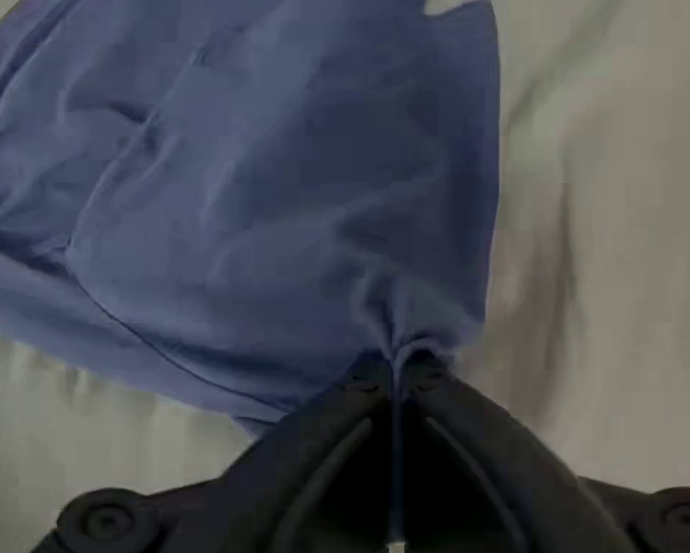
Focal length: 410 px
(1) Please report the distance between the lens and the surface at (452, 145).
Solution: 14.9 cm.
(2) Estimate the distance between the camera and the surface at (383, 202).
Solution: 15.4 cm.
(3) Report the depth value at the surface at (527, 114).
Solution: 13.6 cm.
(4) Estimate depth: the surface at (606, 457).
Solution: 11.3 cm.
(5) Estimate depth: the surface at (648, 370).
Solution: 11.2 cm.
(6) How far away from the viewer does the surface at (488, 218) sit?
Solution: 14.0 cm.
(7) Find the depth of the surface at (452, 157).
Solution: 14.9 cm.
